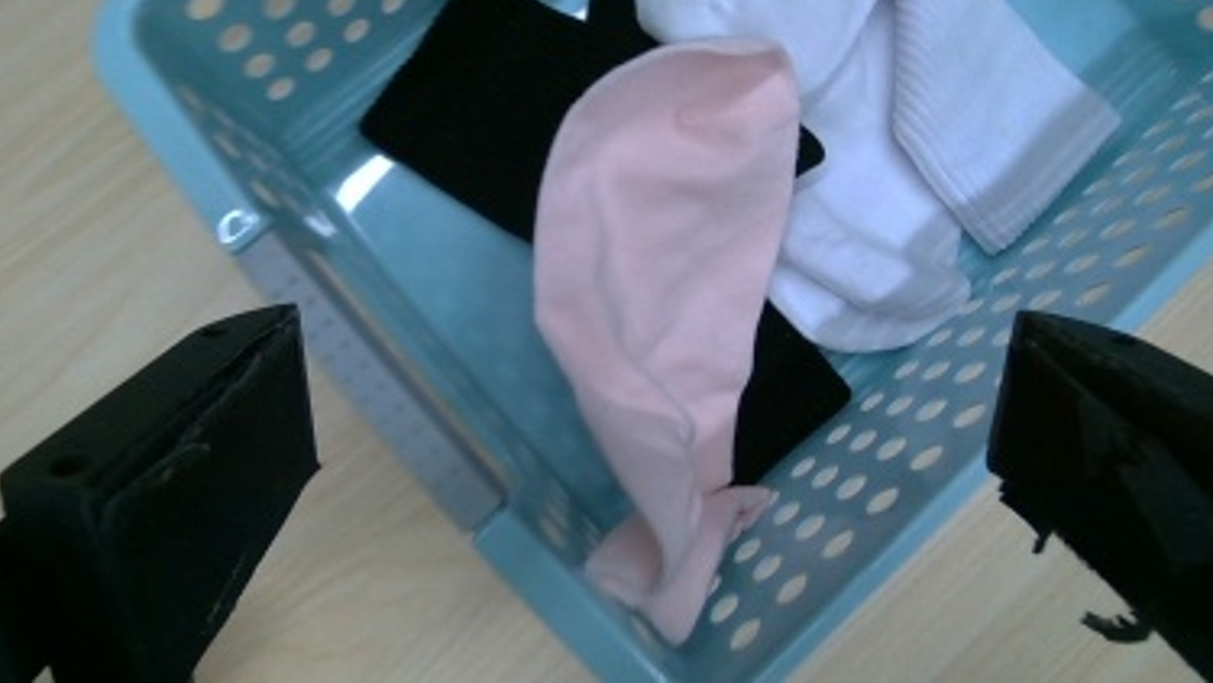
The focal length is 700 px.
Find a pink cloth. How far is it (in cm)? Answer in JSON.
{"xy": [667, 176], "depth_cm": 21.1}
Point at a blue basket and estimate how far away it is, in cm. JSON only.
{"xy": [263, 27], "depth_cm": 19.2}
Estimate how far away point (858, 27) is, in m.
0.23
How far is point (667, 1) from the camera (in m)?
0.22
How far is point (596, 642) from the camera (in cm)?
14.7
